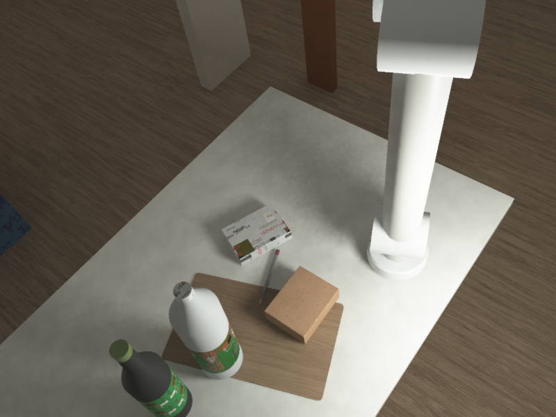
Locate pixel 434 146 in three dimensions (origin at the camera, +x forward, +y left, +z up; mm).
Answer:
(778, -231, 91)

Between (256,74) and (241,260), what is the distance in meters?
1.589

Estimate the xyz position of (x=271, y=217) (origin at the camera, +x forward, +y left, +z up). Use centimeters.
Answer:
(122.5, 1.5, -2.2)

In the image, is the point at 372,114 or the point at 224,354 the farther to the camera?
the point at 372,114

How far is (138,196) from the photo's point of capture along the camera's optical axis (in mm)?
2207

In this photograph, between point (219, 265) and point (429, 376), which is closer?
point (219, 265)

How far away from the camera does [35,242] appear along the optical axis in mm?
2130

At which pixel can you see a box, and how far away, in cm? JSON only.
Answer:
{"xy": [302, 304], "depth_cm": 107.9}

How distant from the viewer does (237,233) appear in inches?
47.62

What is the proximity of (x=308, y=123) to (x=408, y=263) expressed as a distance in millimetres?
503

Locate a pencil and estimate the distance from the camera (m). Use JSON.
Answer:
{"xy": [269, 276], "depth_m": 1.160}

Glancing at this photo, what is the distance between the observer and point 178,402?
95.8 centimetres

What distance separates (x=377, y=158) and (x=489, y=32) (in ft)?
5.306

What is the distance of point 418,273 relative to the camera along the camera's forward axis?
1.131m

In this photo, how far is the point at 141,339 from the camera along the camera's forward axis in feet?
3.674

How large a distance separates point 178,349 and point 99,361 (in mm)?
169

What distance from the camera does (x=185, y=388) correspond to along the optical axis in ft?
3.272

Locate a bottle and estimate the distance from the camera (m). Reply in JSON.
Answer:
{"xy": [151, 381], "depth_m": 0.856}

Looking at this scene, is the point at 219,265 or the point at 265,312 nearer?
the point at 265,312

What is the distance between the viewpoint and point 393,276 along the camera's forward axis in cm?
111.7
